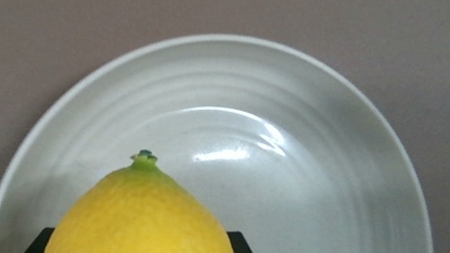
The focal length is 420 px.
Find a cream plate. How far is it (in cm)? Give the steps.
Position in the image: (268, 135)
Edge pixels: (24, 142), (422, 194)
Apparent span = sqrt((422 - 24)^2 + (194 - 142)^2) = 401 px
Actual span: about 17.6 cm
Depth = focal length * actual span / apparent span = 420 * 17.6 / 401 = 18.4 cm
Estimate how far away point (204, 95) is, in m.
0.193
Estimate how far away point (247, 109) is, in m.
0.198
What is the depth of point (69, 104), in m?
0.167
